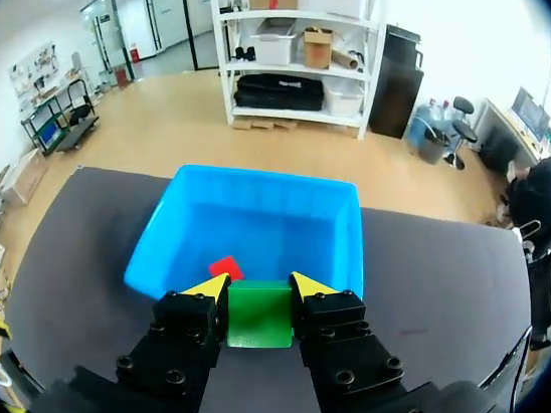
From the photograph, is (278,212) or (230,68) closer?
(278,212)

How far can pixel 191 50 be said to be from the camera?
8.139 feet

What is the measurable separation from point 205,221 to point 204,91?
2441 mm

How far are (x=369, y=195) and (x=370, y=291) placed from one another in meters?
1.129

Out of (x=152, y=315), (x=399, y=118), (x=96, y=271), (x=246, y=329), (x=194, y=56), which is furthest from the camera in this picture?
(x=194, y=56)

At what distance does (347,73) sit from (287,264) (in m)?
1.418

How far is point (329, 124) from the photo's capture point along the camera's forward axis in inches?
66.98

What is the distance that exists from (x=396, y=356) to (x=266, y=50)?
154.6cm

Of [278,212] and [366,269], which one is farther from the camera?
[278,212]

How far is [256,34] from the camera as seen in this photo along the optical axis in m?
1.044

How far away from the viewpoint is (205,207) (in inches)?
11.75

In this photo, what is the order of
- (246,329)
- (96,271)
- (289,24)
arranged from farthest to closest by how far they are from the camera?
(289,24), (96,271), (246,329)

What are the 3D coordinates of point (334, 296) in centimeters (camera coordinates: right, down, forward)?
(2.6, 4.0, 8.5)

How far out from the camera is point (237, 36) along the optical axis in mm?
1397

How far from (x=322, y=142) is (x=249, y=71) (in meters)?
0.918

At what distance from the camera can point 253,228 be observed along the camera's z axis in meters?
0.284

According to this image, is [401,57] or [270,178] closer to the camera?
[270,178]

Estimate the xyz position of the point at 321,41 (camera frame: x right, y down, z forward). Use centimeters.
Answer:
(29.2, -100.1, 99.0)

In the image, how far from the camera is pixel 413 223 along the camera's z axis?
0.289 metres

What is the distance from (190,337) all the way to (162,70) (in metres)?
4.042

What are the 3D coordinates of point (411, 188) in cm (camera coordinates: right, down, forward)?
(96.5, -12.0, 128.3)

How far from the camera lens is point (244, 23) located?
4.186ft

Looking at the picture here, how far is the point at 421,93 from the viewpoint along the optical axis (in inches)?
53.25
